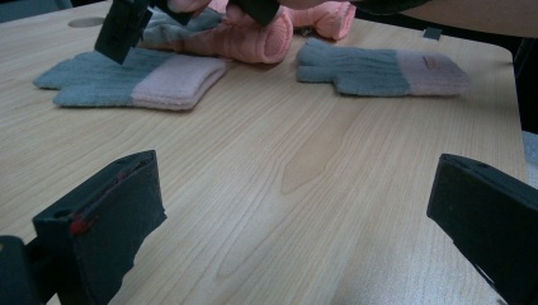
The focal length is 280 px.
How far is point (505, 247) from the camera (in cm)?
6.5
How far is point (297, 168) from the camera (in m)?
0.177
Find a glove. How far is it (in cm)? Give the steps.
Location: (367, 73)
Opposite edges: (299, 62), (470, 82)
Apparent size = sqrt((470 - 299)^2 + (82 - 62)^2) = 172 px
True size ≈ 16.3 cm
Distance from the camera = focal length * true size / apparent size = 280 * 16.3 / 172 = 26.5 cm
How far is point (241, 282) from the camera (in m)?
0.121
